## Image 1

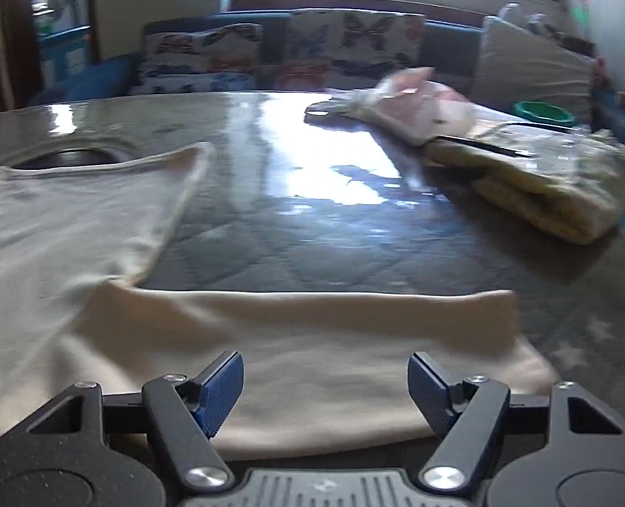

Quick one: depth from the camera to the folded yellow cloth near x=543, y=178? 280 millimetres
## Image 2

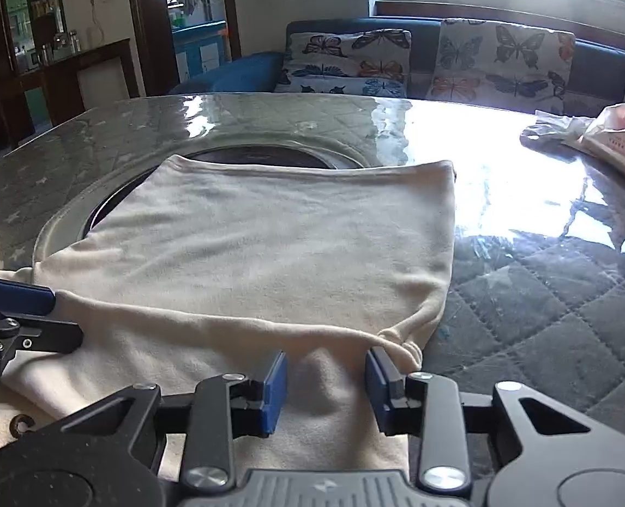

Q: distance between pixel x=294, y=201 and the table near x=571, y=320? 219 millimetres
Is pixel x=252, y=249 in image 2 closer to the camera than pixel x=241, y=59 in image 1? yes
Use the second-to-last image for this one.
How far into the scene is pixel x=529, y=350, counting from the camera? 186 millimetres
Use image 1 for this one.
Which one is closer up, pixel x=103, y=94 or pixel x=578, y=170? pixel x=578, y=170
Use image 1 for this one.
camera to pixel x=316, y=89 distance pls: 1673 millimetres
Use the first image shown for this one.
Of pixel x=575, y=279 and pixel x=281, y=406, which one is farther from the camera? pixel x=575, y=279
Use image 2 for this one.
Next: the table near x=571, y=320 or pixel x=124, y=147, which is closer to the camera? the table near x=571, y=320
